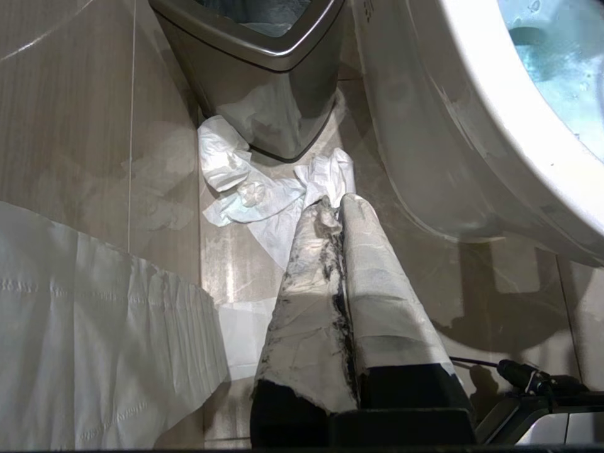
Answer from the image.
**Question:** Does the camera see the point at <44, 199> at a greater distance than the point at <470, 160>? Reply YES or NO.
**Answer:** NO

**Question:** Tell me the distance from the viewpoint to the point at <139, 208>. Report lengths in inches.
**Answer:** 17.9 inches

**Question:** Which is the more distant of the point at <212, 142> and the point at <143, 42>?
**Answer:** The point at <212, 142>

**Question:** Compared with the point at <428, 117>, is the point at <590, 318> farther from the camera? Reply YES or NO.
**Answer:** YES

